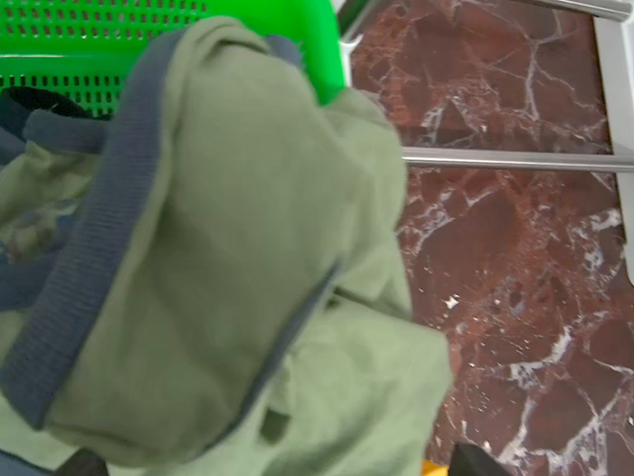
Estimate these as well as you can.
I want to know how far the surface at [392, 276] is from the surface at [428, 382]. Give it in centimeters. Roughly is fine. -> approx. 6 centimeters
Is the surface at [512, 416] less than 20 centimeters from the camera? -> no
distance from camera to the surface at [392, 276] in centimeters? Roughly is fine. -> approx. 20 centimeters
